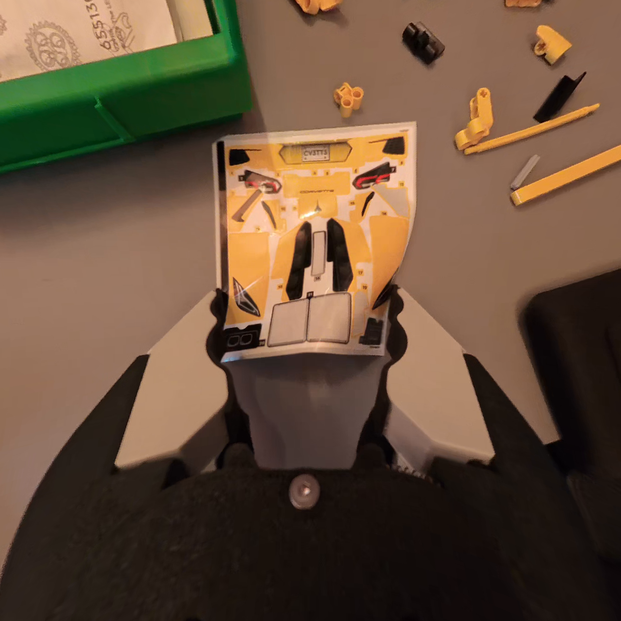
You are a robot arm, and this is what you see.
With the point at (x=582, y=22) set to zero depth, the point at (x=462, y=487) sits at -11.2 centimetres.
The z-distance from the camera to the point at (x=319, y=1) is 15.7 centimetres.
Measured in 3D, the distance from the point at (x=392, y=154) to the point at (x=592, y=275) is 13.9 centimetres.
